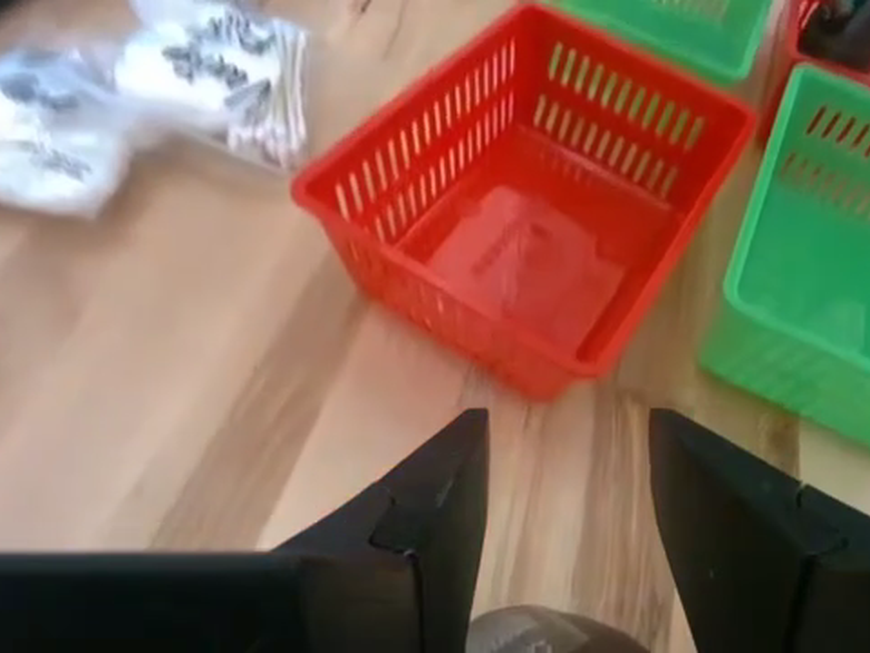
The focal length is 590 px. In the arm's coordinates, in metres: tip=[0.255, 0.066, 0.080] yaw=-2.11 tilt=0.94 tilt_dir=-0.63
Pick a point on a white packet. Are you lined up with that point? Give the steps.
White packet: at (38, 142)
Where the gripper would land if lowered straight down: (518, 554)
Gap right in the picture ~ -0.179 m
Gap up in the picture ~ 0.128 m
Picture right, in the arm's axes = (cos(yaw), sin(yaw)) = (cos(-2.11), sin(-2.11)) = (-0.513, -0.858)
Picture up, in the arm's axes = (-sin(yaw), cos(yaw)) = (0.858, -0.513)
Move = gap right * picture right + gap up * picture up = -0.179 * (-0.513, -0.858) + 0.128 * (0.858, -0.513) = (0.202, 0.088) m
Target = tip + move = (0.255, 0.066) + (0.202, 0.088) = (0.457, 0.154) m
Distance to move = sqrt(0.202**2 + 0.088**2) = 0.220 m
Lined up (within 0.02 m)? 0.220 >= 0.02, so no
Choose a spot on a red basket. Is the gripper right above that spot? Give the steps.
Red basket: at (510, 200)
Where the gripper would land if lowered straight down: (518, 554)
Gap right in the picture ~ -0.006 m
Gap up in the picture ~ 0.154 m
Picture right, in the arm's axes = (cos(yaw), sin(yaw)) = (cos(-2.11), sin(-2.11)) = (-0.513, -0.858)
Picture up, in the arm's axes = (-sin(yaw), cos(yaw)) = (0.858, -0.513)
Move = gap right * picture right + gap up * picture up = -0.006 * (-0.513, -0.858) + 0.154 * (0.858, -0.513) = (0.135, -0.074) m
Target = tip + move = (0.255, 0.066) + (0.135, -0.074) = (0.390, -0.008) m
Distance to move = sqrt(0.135**2 + (-0.074)**2) = 0.154 m
Lined up (within 0.02 m)? 0.154 >= 0.02, so no
